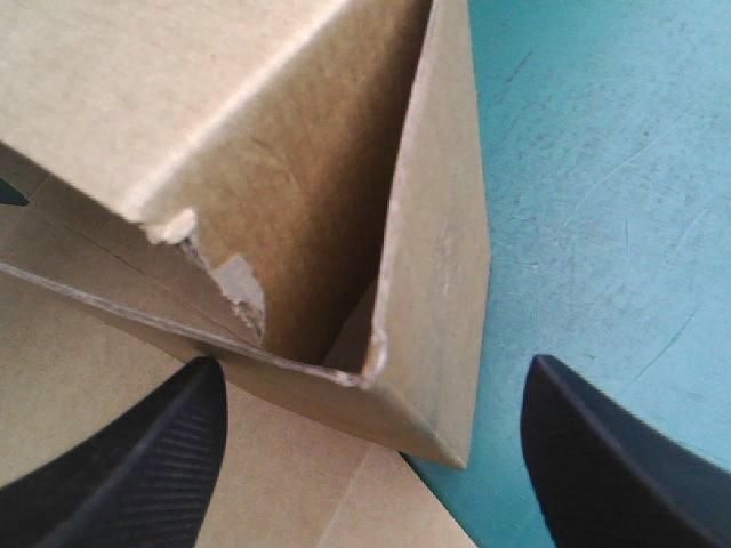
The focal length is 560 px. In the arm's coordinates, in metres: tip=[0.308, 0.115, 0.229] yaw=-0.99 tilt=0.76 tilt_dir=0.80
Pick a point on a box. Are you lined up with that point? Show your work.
Box: at (174, 96)
Where the gripper would land if it went straight down: (428, 436)
Gap right in the picture ~ -0.017 m
Gap up in the picture ~ 0.033 m
Picture right, in the arm's axes = (cos(yaw), sin(yaw)) = (cos(-0.99), sin(-0.99)) = (0.549, -0.836)
Picture up, in the arm's axes = (-sin(yaw), cos(yaw)) = (0.836, 0.549)
Move = gap right * picture right + gap up * picture up = -0.017 * (0.549, -0.836) + 0.033 * (0.836, 0.549) = (0.018, 0.032) m
Target = tip + move = (0.308, 0.115) + (0.018, 0.032) = (0.326, 0.147) m
Distance to move = sqrt(0.018**2 + 0.032**2) = 0.037 m
Lined up (within 0.02 m)? 0.037 >= 0.02, so no
